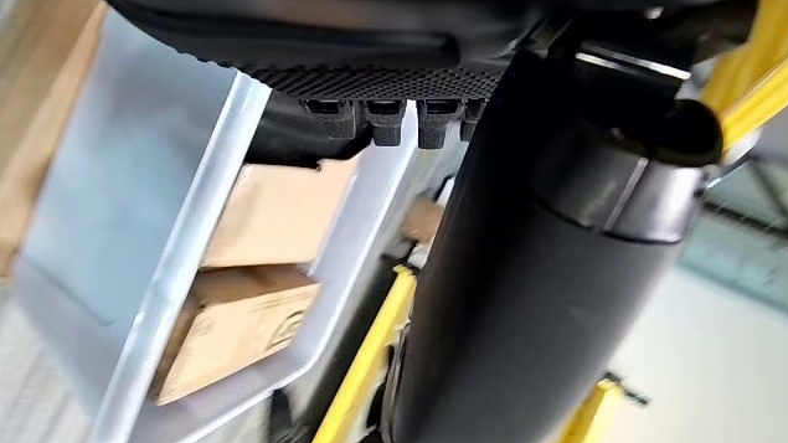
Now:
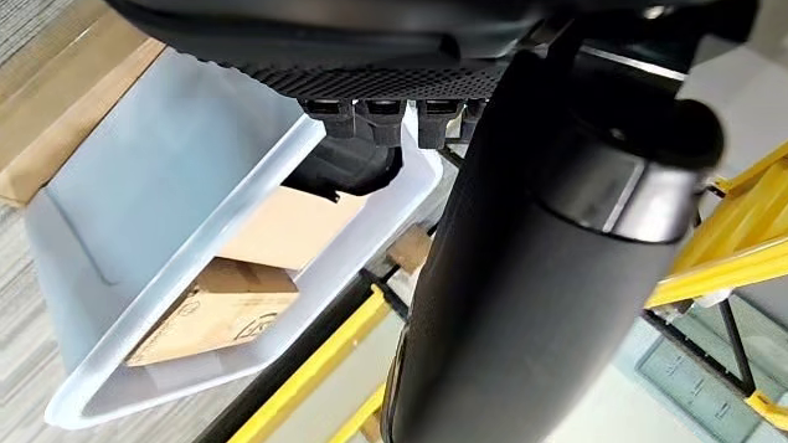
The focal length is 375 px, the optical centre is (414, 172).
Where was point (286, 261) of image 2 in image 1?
[292, 255]
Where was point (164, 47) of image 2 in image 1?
[86, 71]
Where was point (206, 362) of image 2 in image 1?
[245, 379]
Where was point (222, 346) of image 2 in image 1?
[258, 359]
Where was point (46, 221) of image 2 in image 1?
[28, 287]
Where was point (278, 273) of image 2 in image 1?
[288, 269]
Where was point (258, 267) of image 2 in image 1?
[264, 268]
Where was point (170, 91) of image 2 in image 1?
[105, 111]
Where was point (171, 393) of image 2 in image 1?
[218, 418]
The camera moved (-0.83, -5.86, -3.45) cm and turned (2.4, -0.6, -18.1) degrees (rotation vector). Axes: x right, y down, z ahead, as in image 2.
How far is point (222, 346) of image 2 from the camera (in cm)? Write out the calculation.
In image 1: (258, 359)
Lens distortion: small
Without the rotation = (258, 359) rotated by (-2.4, 0.6, 18.1) degrees = (206, 319)
Parallax in y = 319 - 346 = -27 px
Pixels from centre = 319 - 172 = 147 px
Depth = (focal length * move down - pixels from centre * move ahead) / parallax = (375 * (-5.86) - 147 * (-3.45)) / (-27) = (-2197.5 - (-507.15)) / (-27) = -1690.35 / (-27) = 62.6 cm
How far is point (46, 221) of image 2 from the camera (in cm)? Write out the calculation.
In image 1: (28, 287)
Lens distortion: small
Without the rotation = (28, 287) rotated by (-2.4, 0.6, 18.1) degrees = (14, 177)
Parallax in y = 177 - 221 = -44 px
Pixels from centre = 177 - 172 = 5 px
Depth = (focal length * move down - pixels from centre * move ahead) / parallax = (375 * (-5.86) - 5 * (-3.45)) / (-44) = (-2197.5 - (-17.25)) / (-44) = -2180.25 / (-44) = 49.6 cm
